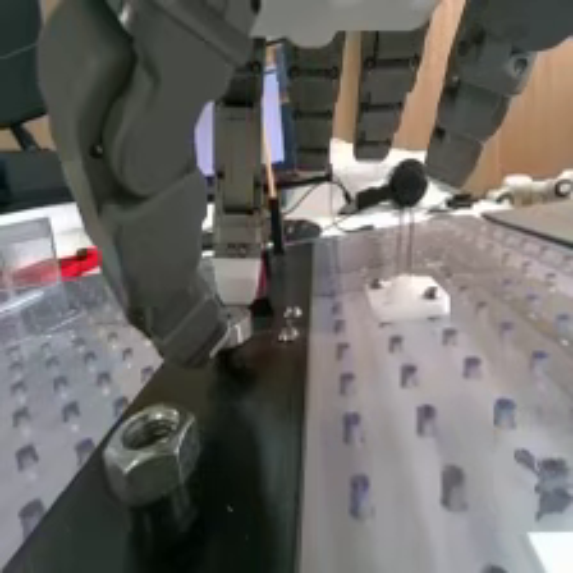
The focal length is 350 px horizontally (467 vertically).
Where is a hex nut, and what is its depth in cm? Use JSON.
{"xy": [154, 451], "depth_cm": 7.5}
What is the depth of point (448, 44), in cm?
217.3
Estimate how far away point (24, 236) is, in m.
0.383
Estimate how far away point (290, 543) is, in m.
0.075
